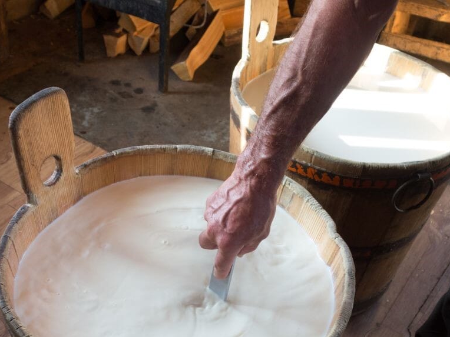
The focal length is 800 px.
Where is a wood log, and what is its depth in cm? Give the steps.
Pixel: (199, 48)
Edges: (179, 77), (219, 12)
Size in pixels = sqrt((219 - 179)^2 + (77 - 12)^2) = 76 px
True size ≈ 29.0 cm
Distance from the camera = focal length * true size / size in pixels = 800 * 29.0 / 76 = 305.3 cm
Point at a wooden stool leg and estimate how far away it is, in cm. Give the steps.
Pixel: (164, 56)
Edges: (163, 92), (168, 16)
Size in pixels = sqrt((168 - 163)^2 + (92 - 16)^2) = 76 px
True size ≈ 26.5 cm
Distance from the camera = focal length * true size / size in pixels = 800 * 26.5 / 76 = 278.9 cm
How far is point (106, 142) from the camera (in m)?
2.593
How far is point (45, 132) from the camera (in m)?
1.576
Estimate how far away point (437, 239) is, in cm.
229.1
